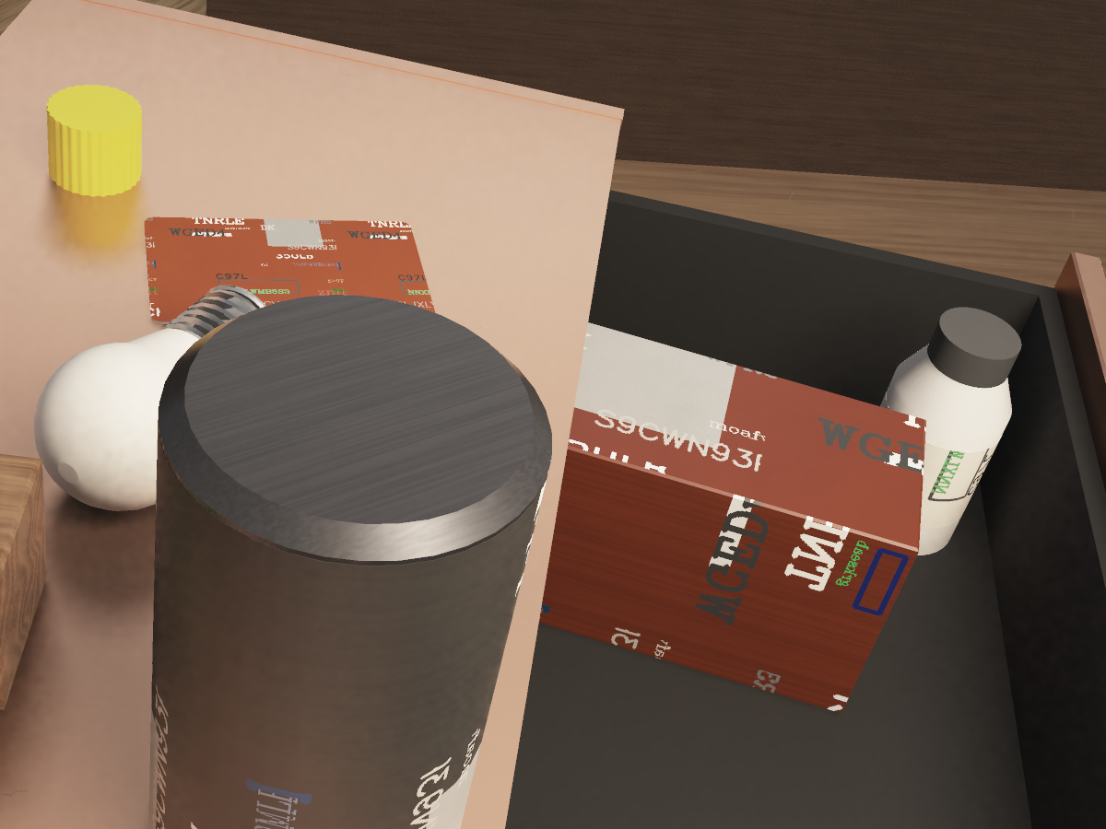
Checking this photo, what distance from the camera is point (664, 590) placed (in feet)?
1.654

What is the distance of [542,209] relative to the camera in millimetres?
537

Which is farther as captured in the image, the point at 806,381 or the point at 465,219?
the point at 806,381

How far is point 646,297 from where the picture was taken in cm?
62.8

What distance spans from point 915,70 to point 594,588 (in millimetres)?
2939

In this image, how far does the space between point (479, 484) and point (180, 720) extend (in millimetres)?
77

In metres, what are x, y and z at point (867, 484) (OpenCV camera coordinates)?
(0.100, 0.022, 0.489)

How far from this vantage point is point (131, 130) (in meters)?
0.487

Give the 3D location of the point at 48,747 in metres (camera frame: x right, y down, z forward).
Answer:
(-0.111, 0.073, 0.337)

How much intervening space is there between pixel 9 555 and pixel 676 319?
35.7 cm

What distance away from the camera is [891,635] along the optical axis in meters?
0.554

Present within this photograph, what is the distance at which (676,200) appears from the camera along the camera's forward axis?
976 mm

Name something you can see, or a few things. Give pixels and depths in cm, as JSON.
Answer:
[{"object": "box", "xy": [732, 519], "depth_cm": 47.9}, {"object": "bottle", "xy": [956, 411], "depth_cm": 54.6}]

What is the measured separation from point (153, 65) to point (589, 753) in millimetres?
292

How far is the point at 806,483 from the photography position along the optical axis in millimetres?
484

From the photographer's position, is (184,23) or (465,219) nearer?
(465,219)

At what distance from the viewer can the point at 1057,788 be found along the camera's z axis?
486 mm

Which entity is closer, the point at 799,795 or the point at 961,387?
the point at 799,795
